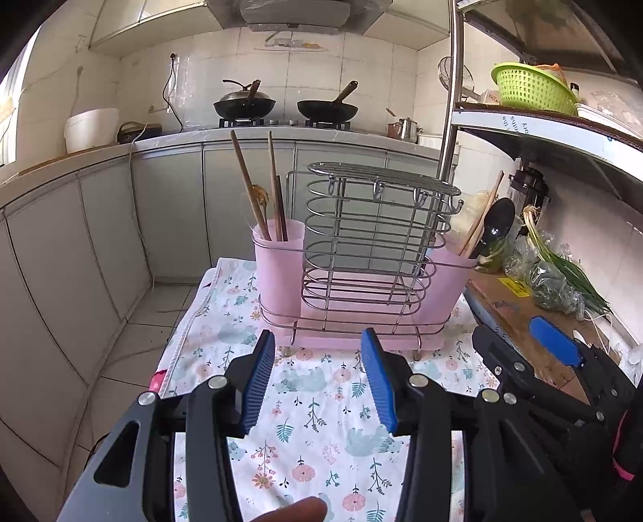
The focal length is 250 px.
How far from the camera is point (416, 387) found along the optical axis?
0.075 meters

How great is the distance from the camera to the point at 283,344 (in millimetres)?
307

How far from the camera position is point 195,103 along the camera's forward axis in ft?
3.707

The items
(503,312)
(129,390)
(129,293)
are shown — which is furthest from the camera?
(129,293)

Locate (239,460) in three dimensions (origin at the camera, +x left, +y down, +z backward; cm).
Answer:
(8.2, 19.2, -18.9)

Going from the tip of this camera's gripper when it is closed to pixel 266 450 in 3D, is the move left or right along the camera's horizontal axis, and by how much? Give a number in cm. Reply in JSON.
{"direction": "left", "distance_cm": 5.5}

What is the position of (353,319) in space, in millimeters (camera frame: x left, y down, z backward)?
(-46, 64, -336)

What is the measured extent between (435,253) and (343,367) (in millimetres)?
183

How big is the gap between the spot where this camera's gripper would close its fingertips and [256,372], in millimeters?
47

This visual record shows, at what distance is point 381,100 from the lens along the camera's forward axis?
1265mm

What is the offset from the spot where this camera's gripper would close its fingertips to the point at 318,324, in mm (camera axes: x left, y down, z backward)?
(2, 34, -193)

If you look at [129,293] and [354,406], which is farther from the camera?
[129,293]

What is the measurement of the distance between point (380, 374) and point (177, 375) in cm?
28.2

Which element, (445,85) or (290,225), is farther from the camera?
(445,85)

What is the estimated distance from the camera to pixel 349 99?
4.117 feet

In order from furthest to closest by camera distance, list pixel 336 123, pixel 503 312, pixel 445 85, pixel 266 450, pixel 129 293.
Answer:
1. pixel 336 123
2. pixel 129 293
3. pixel 445 85
4. pixel 503 312
5. pixel 266 450

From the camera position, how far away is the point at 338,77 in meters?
1.170

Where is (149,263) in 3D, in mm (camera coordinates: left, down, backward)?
(894, -52, -1082)

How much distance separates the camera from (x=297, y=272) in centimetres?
27.7

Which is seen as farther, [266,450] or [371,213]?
[371,213]

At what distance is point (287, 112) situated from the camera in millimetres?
1265

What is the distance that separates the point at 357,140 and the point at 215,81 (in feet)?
3.376

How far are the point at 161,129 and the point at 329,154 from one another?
3.431 ft

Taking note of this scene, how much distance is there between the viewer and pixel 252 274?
448mm

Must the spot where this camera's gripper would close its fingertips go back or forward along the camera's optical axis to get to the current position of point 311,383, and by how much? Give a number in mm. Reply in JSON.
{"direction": "forward", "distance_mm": 155}

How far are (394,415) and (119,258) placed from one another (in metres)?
1.168

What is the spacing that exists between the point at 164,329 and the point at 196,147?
79.0cm
